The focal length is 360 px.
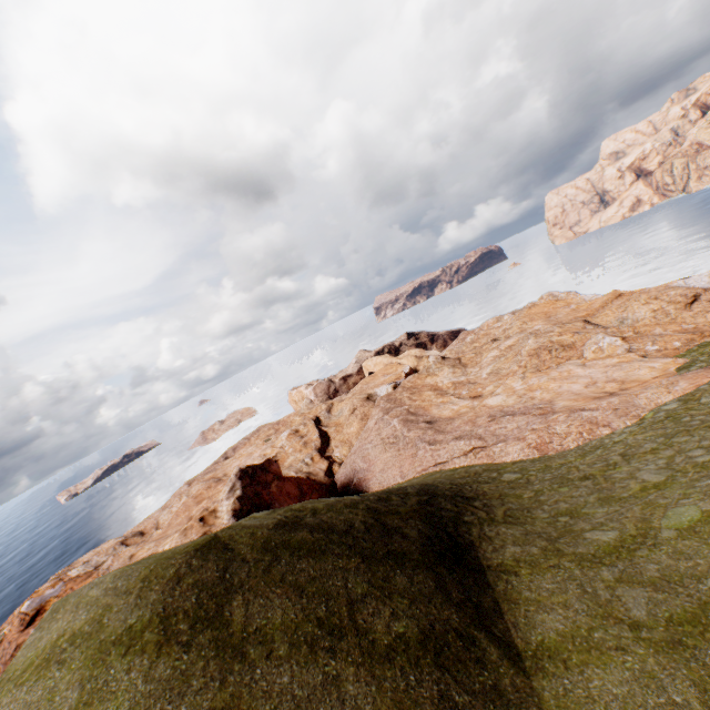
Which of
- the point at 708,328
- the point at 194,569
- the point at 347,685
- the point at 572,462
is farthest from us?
the point at 708,328

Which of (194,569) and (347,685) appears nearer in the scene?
(347,685)

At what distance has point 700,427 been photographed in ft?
55.3

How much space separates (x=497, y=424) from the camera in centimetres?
2875

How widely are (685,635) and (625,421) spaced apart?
54.0 feet

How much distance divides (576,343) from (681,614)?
3188cm

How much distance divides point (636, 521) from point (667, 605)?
3922 mm

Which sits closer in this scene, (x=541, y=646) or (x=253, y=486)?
(x=541, y=646)

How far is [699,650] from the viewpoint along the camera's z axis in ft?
25.0

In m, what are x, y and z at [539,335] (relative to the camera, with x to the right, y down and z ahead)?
(21.20, -2.23, 40.75)

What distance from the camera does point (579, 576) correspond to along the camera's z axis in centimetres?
1052

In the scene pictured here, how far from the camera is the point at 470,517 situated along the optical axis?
48.7 feet

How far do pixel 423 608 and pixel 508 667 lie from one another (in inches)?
87.1

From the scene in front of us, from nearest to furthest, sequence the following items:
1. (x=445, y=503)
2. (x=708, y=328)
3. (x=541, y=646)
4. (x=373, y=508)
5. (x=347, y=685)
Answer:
(x=347, y=685), (x=541, y=646), (x=373, y=508), (x=445, y=503), (x=708, y=328)

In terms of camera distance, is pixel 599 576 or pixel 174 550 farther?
pixel 174 550

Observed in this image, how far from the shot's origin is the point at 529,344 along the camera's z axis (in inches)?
1578

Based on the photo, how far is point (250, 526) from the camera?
12766 mm

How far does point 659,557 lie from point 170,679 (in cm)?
1324

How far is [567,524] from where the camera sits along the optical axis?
13539 mm

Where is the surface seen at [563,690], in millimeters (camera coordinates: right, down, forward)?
(4440, 7164, 7578)

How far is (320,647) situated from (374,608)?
171 cm

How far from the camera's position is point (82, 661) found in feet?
27.5

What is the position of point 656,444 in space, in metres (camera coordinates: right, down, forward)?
(14.75, 4.37, 17.39)
